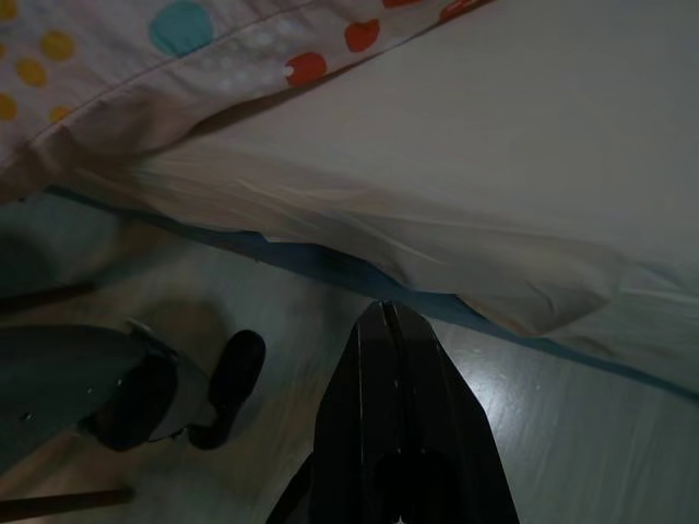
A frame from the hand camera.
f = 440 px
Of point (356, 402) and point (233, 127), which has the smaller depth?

Point (356, 402).

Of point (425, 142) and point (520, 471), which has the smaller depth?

Point (425, 142).

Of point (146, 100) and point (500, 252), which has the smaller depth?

Point (146, 100).

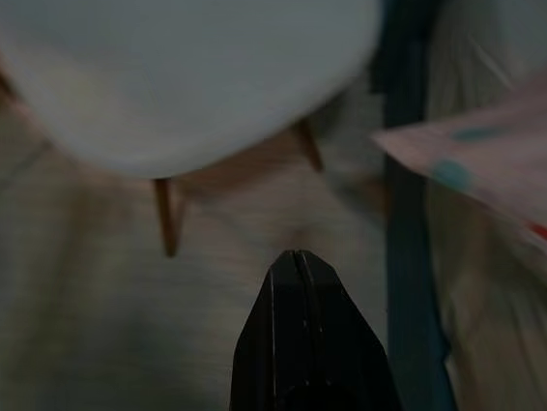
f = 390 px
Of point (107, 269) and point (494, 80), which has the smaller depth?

Point (494, 80).

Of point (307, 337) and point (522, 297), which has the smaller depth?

Point (307, 337).

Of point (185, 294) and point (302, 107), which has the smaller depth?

Point (302, 107).

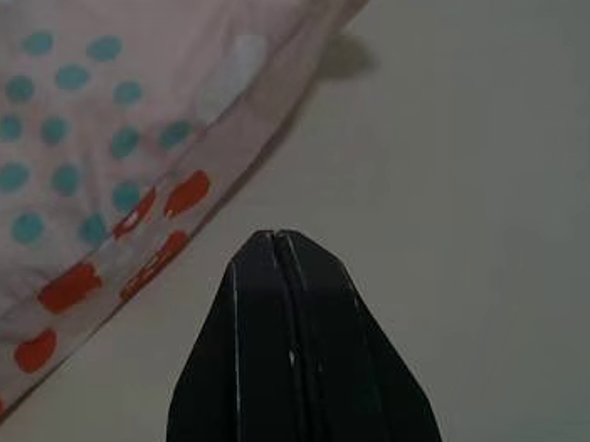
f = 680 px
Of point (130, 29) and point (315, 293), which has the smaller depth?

Point (315, 293).

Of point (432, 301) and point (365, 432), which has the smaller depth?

Point (365, 432).

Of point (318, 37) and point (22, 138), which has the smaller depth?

Point (22, 138).

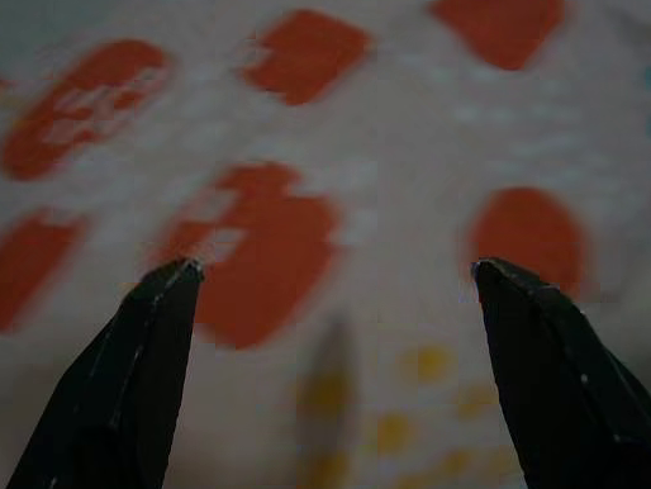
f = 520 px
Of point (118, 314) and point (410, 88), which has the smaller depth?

Point (118, 314).

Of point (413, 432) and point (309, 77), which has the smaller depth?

Point (413, 432).

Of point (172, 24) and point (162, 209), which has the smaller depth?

Point (162, 209).

